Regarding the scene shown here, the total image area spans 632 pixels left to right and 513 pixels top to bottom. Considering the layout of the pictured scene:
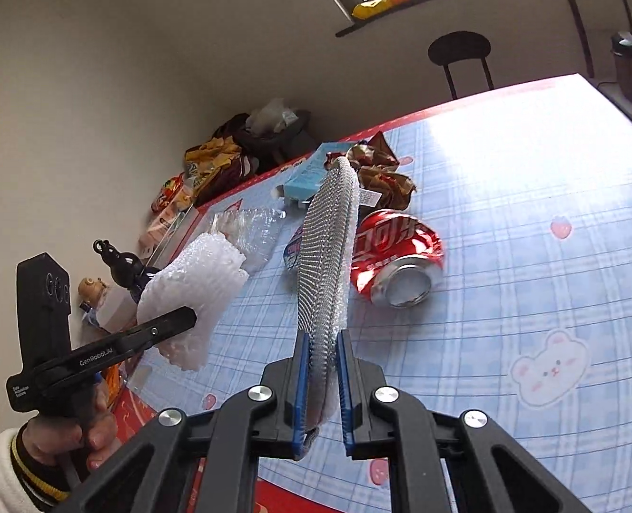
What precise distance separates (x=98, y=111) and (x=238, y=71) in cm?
70.6

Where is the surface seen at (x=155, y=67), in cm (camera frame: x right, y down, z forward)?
(-81.7, -96.3, 108.8)

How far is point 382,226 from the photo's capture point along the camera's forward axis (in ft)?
0.955

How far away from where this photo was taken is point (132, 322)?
2.225ft

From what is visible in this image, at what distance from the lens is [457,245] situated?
281 millimetres

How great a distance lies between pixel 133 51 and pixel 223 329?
148.7cm

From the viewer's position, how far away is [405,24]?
0.849 metres

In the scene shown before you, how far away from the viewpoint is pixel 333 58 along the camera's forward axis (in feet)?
3.479

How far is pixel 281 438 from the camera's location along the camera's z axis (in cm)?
6.3

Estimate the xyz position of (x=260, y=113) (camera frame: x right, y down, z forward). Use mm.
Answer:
(-249, -639, 1182)

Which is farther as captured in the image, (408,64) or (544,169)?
(408,64)

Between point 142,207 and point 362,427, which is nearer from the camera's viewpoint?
point 362,427

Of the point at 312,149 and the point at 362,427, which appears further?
the point at 312,149

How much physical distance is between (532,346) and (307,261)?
18.7 centimetres

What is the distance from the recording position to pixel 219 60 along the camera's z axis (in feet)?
3.887

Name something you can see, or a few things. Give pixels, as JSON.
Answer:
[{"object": "crushed red can", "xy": [397, 256]}]

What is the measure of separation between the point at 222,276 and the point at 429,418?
192 millimetres

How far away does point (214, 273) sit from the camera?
0.722 ft
